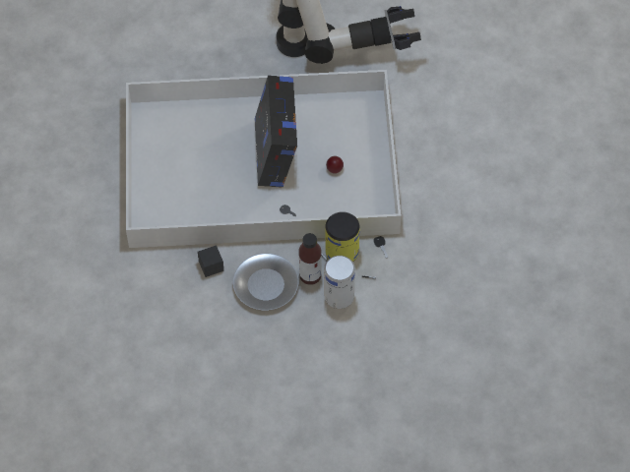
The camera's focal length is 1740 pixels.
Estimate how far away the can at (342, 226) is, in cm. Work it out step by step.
Real span: about 9.4 cm
Endpoints: (342, 211), (342, 255)
Apparent span = 255 - 211 = 44 px
Distance = focal length * real span / apparent span = 1740 * 9.4 / 44 = 371.7 cm
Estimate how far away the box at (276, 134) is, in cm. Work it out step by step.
Real span: about 24.7 cm
Endpoints: (276, 76), (276, 186)
Apparent span = 186 - 76 = 110 px
Distance = focal length * real span / apparent span = 1740 * 24.7 / 110 = 390.7 cm
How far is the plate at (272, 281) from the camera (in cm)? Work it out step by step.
Real span: about 13.9 cm
Endpoints: (233, 281), (297, 281)
Apparent span = 297 - 233 = 64 px
Distance = focal length * real span / apparent span = 1740 * 13.9 / 64 = 377.9 cm
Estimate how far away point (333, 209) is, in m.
3.889
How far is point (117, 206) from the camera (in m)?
3.902
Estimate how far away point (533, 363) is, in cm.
368.6
